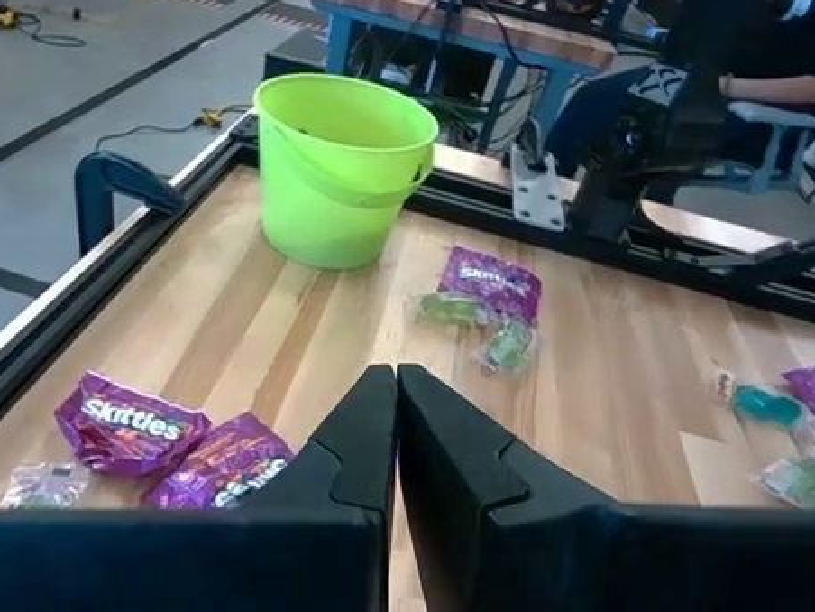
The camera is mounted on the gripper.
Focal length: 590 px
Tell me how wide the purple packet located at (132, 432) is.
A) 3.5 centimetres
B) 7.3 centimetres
B
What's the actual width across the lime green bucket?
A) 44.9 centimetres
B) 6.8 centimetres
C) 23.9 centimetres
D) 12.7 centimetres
D
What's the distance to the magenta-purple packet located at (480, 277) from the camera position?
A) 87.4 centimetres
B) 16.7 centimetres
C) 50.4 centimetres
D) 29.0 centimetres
C
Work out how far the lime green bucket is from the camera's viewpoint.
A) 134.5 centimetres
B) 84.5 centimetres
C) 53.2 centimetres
C
